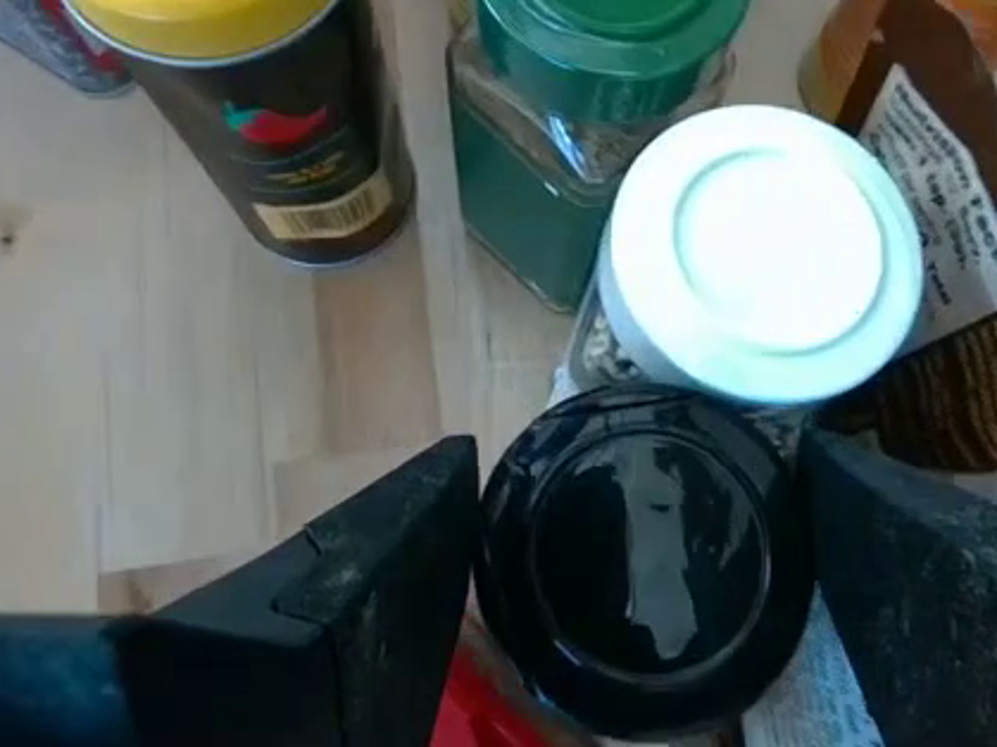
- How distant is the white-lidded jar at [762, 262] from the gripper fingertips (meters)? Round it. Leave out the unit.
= 0.03
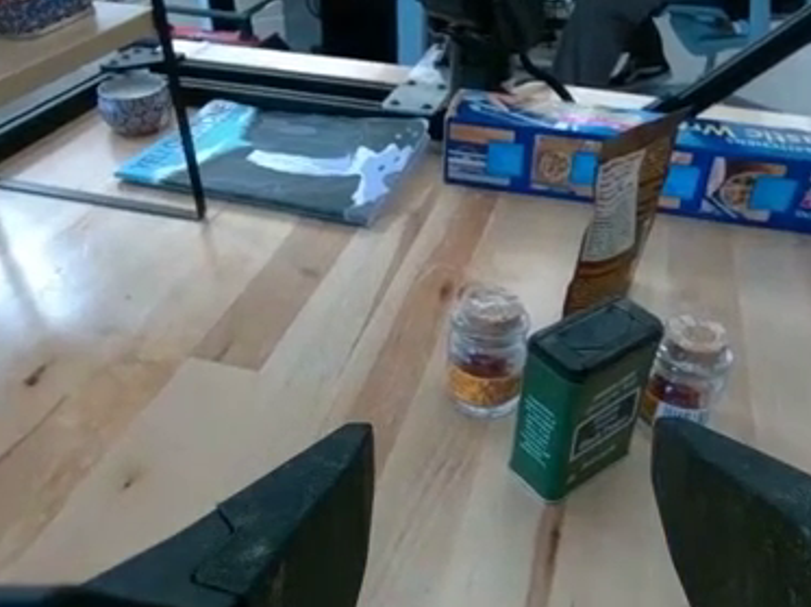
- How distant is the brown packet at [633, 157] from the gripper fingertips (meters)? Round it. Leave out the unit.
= 0.31
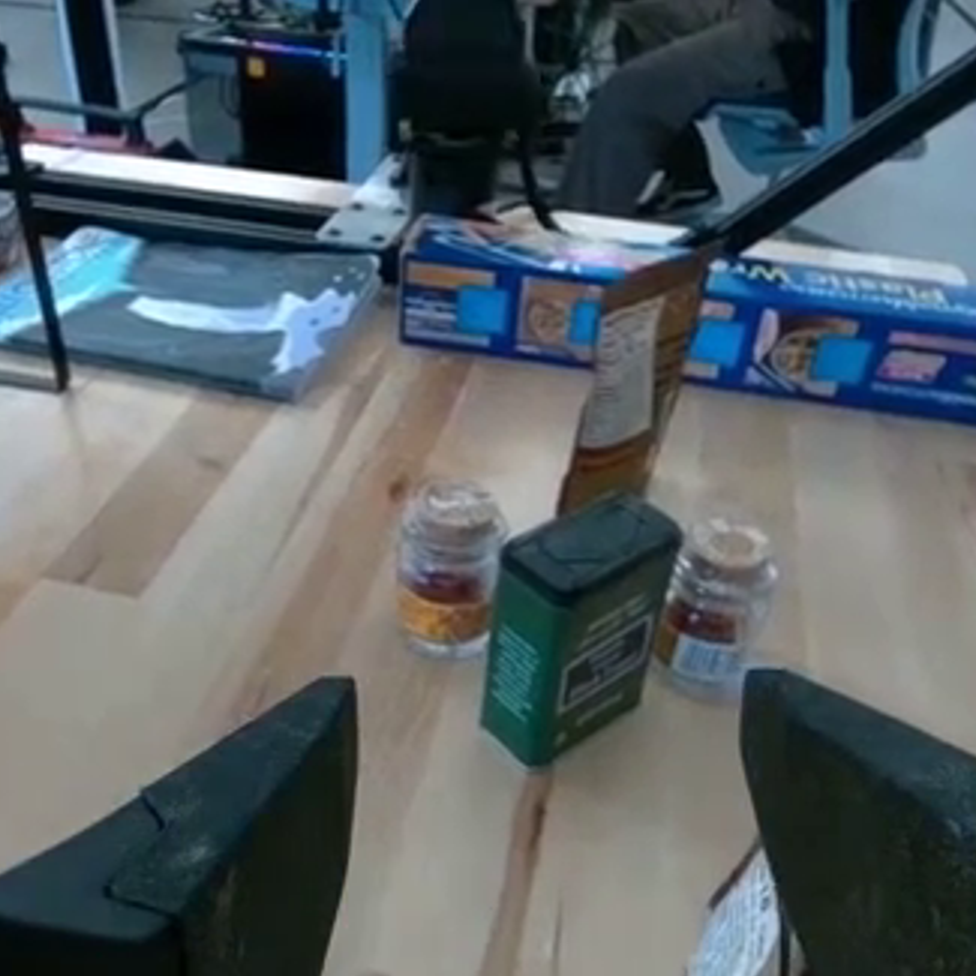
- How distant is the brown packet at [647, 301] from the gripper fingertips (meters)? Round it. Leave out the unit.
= 0.31
